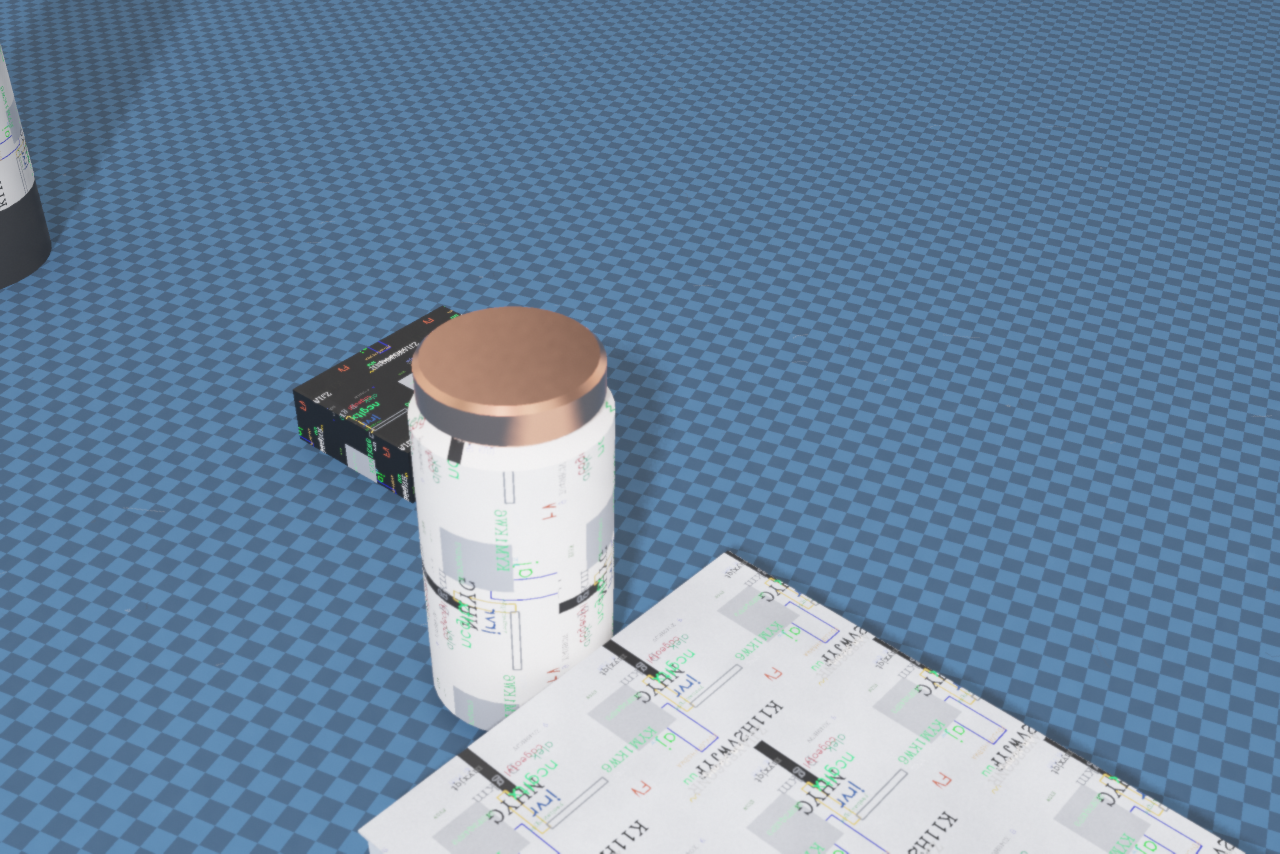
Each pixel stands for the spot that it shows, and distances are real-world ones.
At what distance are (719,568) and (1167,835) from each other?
0.559ft

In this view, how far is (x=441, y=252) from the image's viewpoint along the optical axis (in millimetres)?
756

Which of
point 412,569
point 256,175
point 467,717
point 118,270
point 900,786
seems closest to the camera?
point 900,786

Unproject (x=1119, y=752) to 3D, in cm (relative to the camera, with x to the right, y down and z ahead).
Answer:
(16.4, 11.2, 48.4)

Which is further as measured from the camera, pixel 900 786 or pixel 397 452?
pixel 397 452

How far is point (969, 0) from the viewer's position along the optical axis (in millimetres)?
1092

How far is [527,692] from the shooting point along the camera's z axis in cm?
46.5

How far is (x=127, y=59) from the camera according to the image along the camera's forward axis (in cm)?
96.5

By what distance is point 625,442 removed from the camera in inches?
24.48

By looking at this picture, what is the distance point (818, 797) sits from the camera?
1.387 feet

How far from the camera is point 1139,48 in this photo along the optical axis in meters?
1.017

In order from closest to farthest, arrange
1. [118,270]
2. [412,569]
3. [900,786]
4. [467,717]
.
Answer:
[900,786] < [467,717] < [412,569] < [118,270]

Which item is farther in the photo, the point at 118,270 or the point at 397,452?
the point at 118,270

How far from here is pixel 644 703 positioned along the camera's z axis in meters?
0.452

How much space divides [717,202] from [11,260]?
1.240 feet

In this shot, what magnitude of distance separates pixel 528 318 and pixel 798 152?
0.464 metres

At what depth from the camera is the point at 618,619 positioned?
53.2 cm

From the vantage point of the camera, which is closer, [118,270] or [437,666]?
[437,666]

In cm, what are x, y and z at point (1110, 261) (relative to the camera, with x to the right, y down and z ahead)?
(25.4, -8.9, 76.2)

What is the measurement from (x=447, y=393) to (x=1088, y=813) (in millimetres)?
227

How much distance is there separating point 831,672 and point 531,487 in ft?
0.408

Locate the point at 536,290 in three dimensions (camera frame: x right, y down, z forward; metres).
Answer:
(-0.053, -0.070, 0.726)

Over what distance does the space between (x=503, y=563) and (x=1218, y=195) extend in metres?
0.579
